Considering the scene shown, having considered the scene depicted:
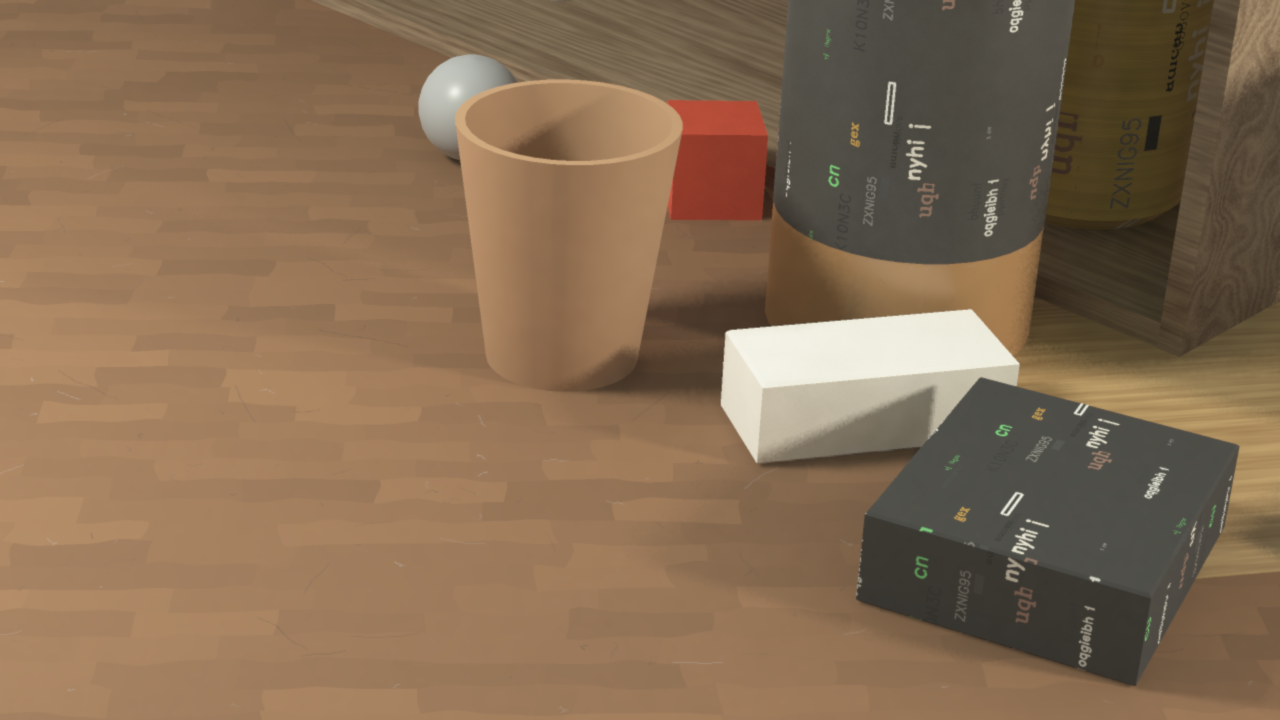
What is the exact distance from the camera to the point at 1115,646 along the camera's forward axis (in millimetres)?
586

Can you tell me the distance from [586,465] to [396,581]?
3.21 inches

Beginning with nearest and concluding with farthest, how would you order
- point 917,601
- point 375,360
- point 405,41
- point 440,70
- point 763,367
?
point 917,601 < point 763,367 < point 375,360 < point 440,70 < point 405,41

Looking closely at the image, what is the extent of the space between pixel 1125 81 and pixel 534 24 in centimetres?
29.2

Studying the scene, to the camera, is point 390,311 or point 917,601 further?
point 390,311

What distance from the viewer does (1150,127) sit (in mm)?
799

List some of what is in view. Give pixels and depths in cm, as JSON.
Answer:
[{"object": "cup", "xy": [565, 224], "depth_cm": 68.0}]

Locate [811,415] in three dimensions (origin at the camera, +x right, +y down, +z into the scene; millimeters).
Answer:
(50, 16, 676)

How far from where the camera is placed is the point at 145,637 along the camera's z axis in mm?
590

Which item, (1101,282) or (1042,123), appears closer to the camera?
(1042,123)

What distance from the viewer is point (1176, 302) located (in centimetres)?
74.8

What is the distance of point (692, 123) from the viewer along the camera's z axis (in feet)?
2.71

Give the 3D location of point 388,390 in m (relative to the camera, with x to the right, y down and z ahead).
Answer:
(-0.077, 0.009, 0.711)

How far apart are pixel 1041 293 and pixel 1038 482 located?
0.18m

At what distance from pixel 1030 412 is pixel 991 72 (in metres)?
0.10

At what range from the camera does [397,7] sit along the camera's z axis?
99.6 cm

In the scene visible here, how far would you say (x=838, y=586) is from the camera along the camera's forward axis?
625 millimetres

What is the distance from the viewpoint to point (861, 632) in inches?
23.85
